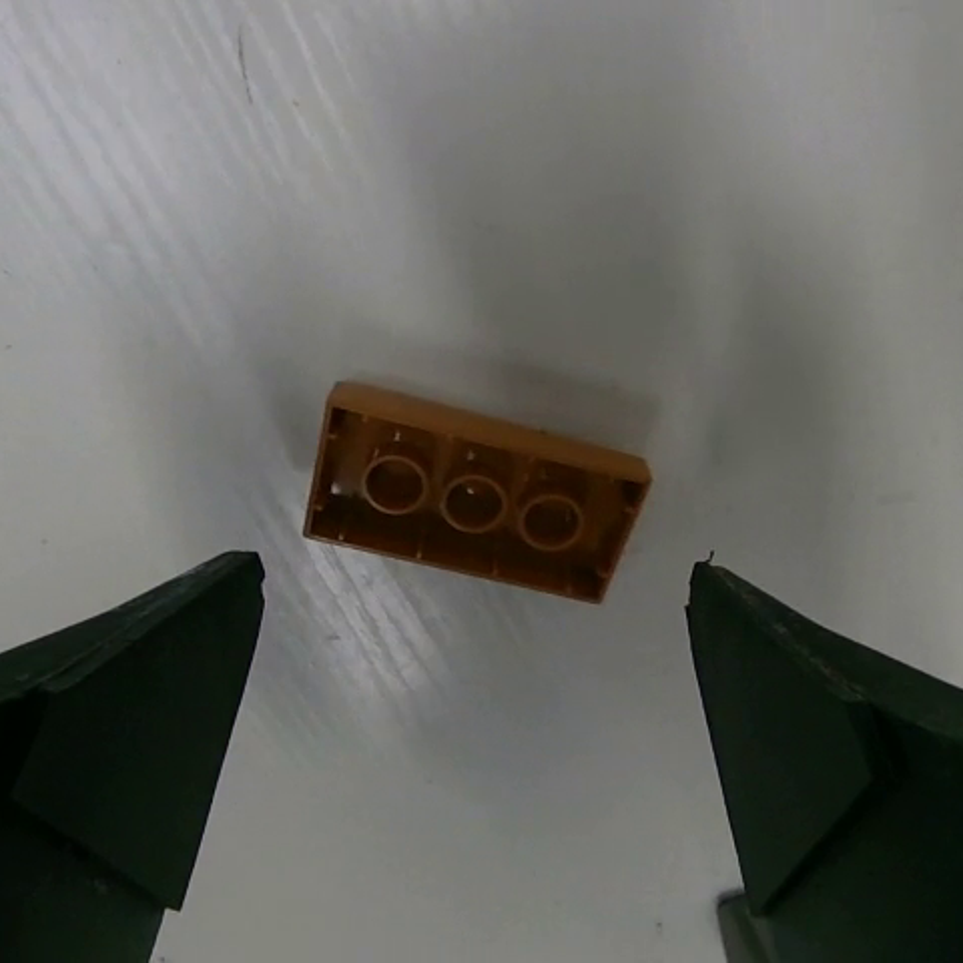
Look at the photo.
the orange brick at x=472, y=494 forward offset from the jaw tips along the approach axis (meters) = 0.019
